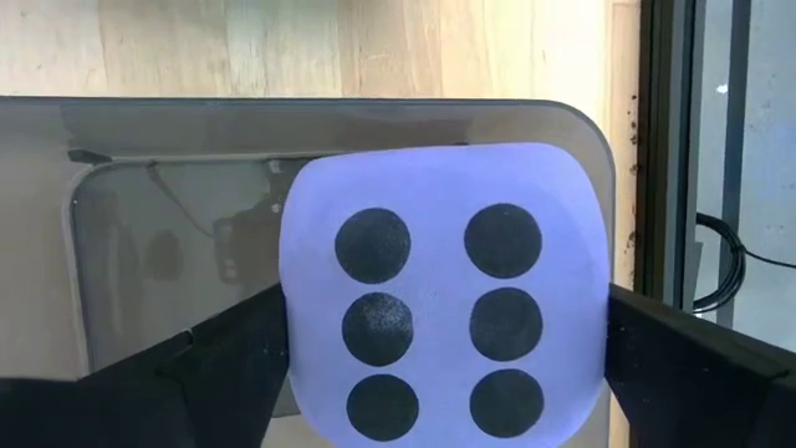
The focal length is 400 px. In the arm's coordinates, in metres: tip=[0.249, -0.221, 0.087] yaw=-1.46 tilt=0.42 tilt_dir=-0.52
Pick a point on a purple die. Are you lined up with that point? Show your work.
Purple die: pixel (443, 293)
Going straight down, the gripper lands at: (438, 294)
Gap right in the picture ≈ -0.008 m
Gap up in the picture ≈ 0.005 m
Picture right, in the arm's axes = (cos(yaw), sin(yaw)) = (cos(-1.46), sin(-1.46)) = (0.111, -0.994)
Picture up, in the arm's axes = (-sin(yaw), cos(yaw)) = (0.994, 0.111)
Move = gap right × picture right + gap up × picture up = -0.008 × (0.111, -0.994) + 0.005 × (0.994, 0.111) = (0.004, 0.009) m
New position = tip + move = (0.249, -0.221) + (0.004, 0.009) = (0.253, -0.212) m
Distance to move = √(0.004² + 0.009²) = 0.010 m
Lined up (within 0.02 m)? 0.010 < 0.02, so yes
